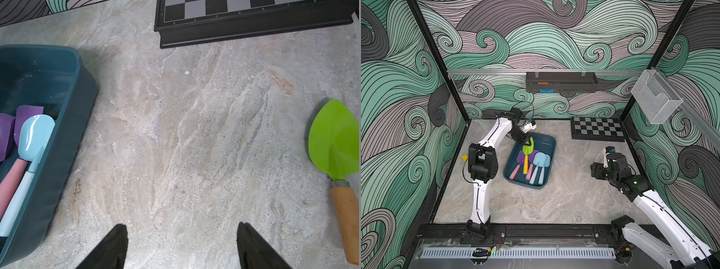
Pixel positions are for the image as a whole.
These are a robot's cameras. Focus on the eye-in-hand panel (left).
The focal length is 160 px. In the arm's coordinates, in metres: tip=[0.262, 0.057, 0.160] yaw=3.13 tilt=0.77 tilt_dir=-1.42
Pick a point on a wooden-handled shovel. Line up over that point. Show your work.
Wooden-handled shovel: pixel (337, 145)
Spot straight below the gripper: (193, 209)
Offset right in the image ≈ 0.204 m
Offset up in the image ≈ 0.083 m
Image right, in the arm's axes = (cos(yaw), sin(yaw)) = (cos(3.13), sin(3.13)) = (-1.000, 0.012)
Image up, in the arm's axes = (-sin(yaw), cos(yaw)) = (-0.012, -1.000)
Move = offset right × image right + offset up × image up = 0.204 × (-1.000, 0.012) + 0.083 × (-0.012, -1.000) = (-0.205, -0.081) m
Goal = tip + move = (0.262, 0.057) + (-0.205, -0.081) = (0.057, -0.024) m
Distance to move = √((-0.205)² + (-0.081)²) = 0.220 m
Lined up already (within 0.02 m)? 0.220 ≥ 0.02, so no
